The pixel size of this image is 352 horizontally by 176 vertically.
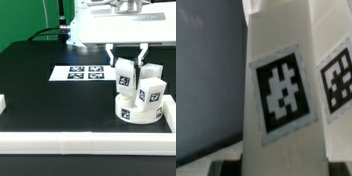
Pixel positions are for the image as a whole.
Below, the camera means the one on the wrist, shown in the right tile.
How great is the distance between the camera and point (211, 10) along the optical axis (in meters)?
0.164

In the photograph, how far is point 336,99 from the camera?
0.119m

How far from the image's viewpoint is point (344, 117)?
0.377 feet

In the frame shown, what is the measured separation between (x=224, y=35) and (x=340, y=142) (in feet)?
0.389

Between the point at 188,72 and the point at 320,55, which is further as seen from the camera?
the point at 188,72

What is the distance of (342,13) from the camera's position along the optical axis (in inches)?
5.06

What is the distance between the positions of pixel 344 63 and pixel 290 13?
5.3cm

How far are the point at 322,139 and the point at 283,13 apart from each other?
40mm

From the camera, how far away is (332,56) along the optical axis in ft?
0.415

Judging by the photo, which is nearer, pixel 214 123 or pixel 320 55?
pixel 320 55

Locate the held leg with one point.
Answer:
(280, 101)

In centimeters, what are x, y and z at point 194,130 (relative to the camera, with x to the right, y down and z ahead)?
(-9.2, 3.2, 24.0)

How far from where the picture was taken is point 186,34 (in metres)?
0.174

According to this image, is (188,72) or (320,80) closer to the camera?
(320,80)

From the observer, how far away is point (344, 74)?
0.390ft

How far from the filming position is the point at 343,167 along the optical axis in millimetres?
75

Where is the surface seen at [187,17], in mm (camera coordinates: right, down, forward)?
(-70, -37, 166)
